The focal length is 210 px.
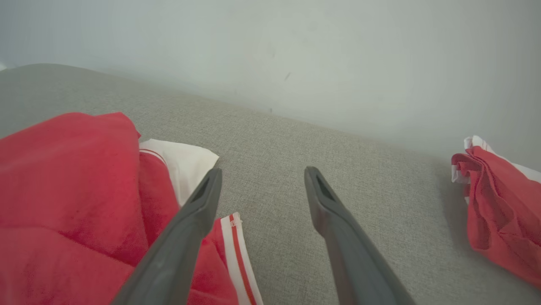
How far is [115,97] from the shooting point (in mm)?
321

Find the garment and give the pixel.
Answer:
(63,190)

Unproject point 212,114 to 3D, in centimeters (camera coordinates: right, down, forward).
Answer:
(-9.0, -8.1, 31.3)

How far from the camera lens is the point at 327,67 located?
37.4cm

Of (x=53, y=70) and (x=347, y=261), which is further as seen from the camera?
(x=53, y=70)

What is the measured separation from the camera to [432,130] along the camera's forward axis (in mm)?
390

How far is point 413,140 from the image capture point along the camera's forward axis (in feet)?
1.363

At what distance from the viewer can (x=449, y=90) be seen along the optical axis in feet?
1.102

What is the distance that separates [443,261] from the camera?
0.594ft

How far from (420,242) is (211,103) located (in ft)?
1.097

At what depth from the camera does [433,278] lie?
17.1cm

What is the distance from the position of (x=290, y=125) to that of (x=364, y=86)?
176mm

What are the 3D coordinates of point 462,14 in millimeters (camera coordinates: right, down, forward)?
(266, -212, 269)

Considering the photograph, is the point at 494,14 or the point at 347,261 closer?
the point at 347,261

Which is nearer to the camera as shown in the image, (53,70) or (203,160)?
(203,160)

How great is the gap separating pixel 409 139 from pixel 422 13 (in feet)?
0.730

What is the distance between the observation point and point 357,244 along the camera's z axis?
68 mm

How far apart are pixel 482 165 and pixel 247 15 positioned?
39.9cm
